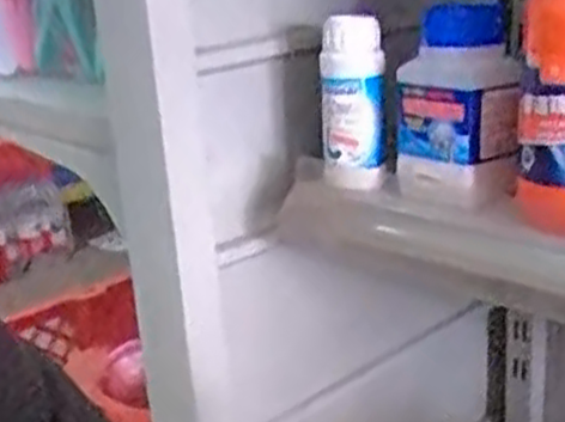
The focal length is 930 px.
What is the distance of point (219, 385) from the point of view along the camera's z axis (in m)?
0.619

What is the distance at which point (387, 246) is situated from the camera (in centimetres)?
58.6

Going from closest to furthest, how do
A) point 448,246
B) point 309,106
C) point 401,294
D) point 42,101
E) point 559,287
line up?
point 559,287, point 448,246, point 309,106, point 42,101, point 401,294

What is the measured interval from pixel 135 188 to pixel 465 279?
212 mm

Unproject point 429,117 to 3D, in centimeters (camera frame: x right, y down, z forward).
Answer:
(8.7, -5.6, 55.4)

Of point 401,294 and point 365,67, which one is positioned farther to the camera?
point 401,294

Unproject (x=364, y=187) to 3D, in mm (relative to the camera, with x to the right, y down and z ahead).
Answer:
(53, -15, 603)

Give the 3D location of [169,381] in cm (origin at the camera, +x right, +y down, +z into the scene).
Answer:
(-7.4, 11.2, 61.2)

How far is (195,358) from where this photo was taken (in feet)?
1.972

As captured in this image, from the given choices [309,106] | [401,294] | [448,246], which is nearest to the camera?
[448,246]

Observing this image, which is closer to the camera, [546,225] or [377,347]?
[546,225]

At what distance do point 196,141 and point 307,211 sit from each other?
10.4 cm

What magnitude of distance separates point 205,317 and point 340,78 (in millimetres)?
175

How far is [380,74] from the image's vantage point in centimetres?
58.5

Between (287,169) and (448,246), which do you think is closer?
(448,246)

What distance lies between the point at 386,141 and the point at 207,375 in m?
0.192

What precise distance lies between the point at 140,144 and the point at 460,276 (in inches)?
8.24

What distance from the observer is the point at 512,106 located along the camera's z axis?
0.508 meters

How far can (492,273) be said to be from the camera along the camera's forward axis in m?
0.522

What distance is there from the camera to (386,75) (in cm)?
58.2

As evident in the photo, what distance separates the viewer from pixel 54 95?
27.92 inches

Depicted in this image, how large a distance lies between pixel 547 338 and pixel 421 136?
0.360 meters

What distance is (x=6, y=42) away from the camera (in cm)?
77.0
